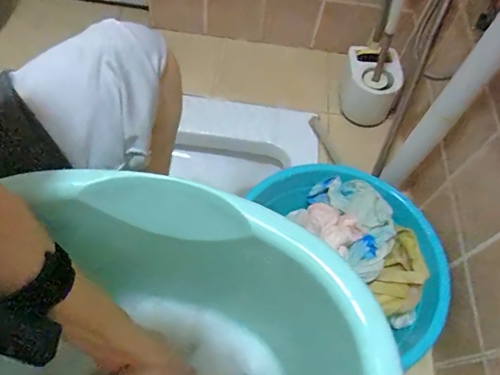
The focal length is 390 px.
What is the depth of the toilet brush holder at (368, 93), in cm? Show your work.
Opposite edges: (369, 46), (369, 126)
Real size ≈ 19.7 cm
Size in pixels = 126 - 46 = 80 px
Distance from the camera = focal length · real size / size in pixels = 390 · 19.7 / 80 = 96.0 cm
